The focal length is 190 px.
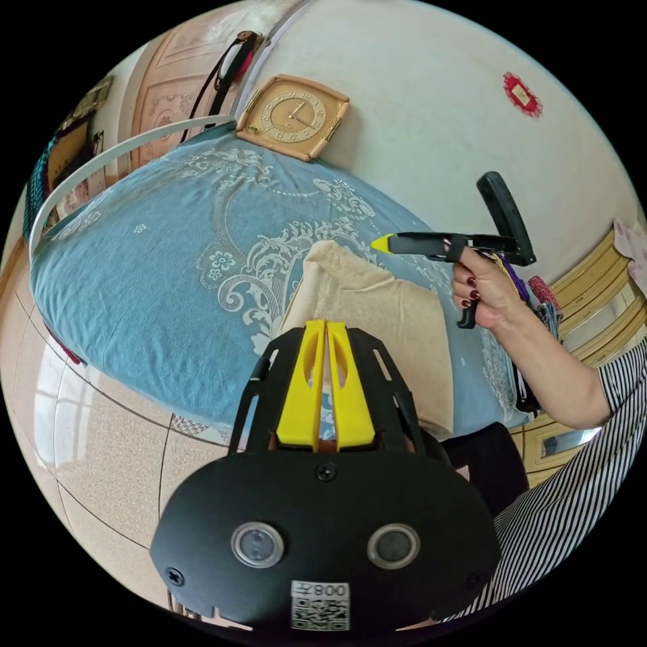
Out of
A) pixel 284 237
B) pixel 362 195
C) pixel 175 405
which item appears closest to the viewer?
pixel 175 405

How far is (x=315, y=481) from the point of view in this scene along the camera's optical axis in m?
0.045

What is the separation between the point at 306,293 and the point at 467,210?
1.492 meters

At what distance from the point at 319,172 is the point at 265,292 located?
2.770 ft

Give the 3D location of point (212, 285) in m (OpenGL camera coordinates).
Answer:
(-0.208, 0.082, -0.306)

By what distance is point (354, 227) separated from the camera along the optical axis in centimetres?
63.8

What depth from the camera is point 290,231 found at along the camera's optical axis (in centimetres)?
47.0

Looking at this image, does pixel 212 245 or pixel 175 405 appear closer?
pixel 175 405

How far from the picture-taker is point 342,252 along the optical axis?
416 mm

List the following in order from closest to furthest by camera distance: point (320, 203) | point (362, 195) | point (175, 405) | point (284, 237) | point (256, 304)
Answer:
point (175, 405) < point (256, 304) < point (284, 237) < point (320, 203) < point (362, 195)

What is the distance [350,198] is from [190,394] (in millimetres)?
940

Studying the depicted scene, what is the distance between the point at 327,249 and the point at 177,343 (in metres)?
0.346

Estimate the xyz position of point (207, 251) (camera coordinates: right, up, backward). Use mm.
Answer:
(-245, 163, -329)

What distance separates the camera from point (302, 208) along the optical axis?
0.550 meters

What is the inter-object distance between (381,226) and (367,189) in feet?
1.358

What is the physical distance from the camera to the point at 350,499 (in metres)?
0.041

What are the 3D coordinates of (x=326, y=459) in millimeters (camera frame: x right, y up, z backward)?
(0, -40, -51)

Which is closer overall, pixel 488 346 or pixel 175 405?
pixel 175 405

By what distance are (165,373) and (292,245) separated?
393 mm

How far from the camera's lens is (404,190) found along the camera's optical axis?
1005 mm

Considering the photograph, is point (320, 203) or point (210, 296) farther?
point (320, 203)

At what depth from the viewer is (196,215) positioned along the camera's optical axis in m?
0.350

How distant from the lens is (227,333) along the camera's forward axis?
0.286 m
